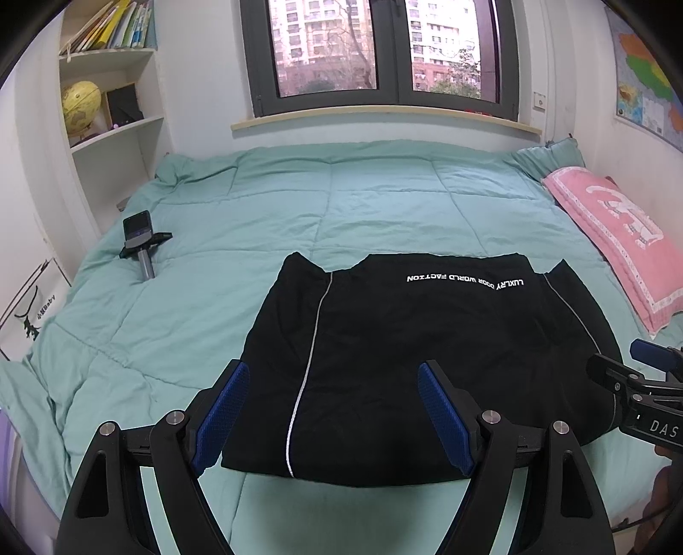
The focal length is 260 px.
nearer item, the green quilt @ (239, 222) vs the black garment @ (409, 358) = black garment
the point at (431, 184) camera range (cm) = 80.6
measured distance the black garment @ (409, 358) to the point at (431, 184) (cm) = 73.7
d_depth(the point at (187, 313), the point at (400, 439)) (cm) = 23.6
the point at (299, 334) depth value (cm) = 31.5
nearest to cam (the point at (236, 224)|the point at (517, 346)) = point at (517, 346)
